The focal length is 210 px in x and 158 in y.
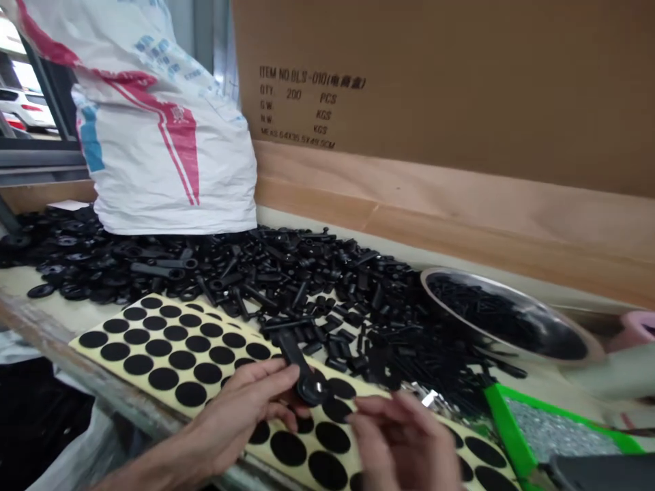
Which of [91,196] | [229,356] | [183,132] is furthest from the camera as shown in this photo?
[91,196]

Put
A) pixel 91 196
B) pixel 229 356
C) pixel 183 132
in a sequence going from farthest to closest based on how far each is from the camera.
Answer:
pixel 91 196, pixel 183 132, pixel 229 356

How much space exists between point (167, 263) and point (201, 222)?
0.138 m

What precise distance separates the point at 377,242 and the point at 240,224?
1.282 ft

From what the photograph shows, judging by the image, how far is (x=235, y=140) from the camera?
0.416 meters

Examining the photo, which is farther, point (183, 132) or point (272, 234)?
point (272, 234)

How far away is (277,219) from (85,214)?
0.504 m

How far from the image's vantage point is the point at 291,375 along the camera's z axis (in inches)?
8.81

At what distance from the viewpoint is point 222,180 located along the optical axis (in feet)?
1.387

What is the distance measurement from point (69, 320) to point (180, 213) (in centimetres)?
30.6

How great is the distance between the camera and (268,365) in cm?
23.6

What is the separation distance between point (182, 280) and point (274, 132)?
533mm

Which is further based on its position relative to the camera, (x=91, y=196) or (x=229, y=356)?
(x=91, y=196)

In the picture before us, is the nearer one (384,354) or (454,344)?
(384,354)

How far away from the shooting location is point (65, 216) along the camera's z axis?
351 mm

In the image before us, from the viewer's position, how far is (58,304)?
24.9cm

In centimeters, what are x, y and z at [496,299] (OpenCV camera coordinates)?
(38.2, 16.8, 64.2)

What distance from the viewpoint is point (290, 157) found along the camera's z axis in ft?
1.826

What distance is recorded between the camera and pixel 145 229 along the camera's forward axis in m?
0.364

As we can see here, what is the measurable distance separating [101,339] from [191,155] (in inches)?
17.32

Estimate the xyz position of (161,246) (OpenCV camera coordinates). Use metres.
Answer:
(-0.370, 0.002, 0.398)

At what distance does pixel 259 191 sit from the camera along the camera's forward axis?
2.103ft

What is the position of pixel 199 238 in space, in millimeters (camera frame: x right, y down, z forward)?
(-333, -25, 494)
